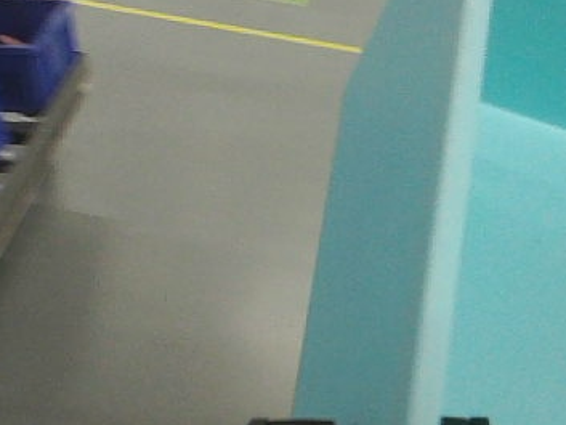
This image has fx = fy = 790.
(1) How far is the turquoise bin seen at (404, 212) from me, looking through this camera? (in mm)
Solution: 142 mm
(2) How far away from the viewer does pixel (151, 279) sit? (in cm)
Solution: 185.0 cm
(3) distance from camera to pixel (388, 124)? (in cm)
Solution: 19.1 cm
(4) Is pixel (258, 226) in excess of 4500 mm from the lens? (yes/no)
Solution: no
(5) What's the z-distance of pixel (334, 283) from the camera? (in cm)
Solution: 23.8 cm
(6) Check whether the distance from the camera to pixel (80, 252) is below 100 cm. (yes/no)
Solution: no
